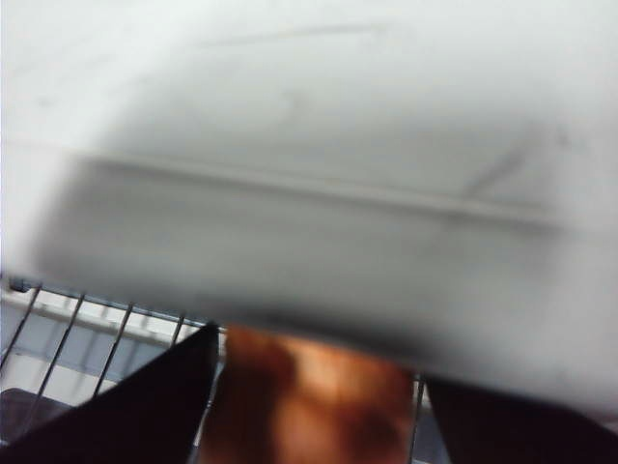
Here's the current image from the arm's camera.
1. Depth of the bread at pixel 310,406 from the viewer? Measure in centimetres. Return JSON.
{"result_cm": 10.6}
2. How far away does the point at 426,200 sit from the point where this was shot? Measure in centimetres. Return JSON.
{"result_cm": 9.4}
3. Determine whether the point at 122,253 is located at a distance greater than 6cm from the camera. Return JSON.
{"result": true}
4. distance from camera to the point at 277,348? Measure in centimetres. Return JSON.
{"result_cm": 11.0}
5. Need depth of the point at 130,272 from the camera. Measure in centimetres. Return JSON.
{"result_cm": 10.2}
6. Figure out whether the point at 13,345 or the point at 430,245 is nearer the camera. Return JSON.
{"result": "point at 430,245"}
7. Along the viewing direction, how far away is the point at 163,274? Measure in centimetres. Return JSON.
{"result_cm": 10.2}
